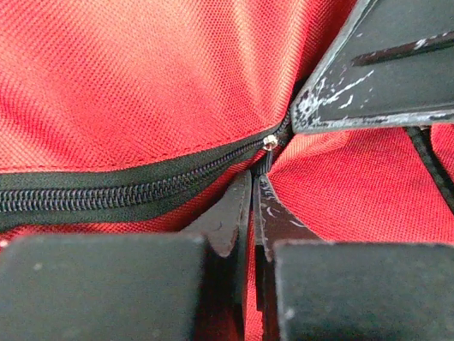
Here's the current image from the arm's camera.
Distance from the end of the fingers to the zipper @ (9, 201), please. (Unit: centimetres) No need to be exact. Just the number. 9
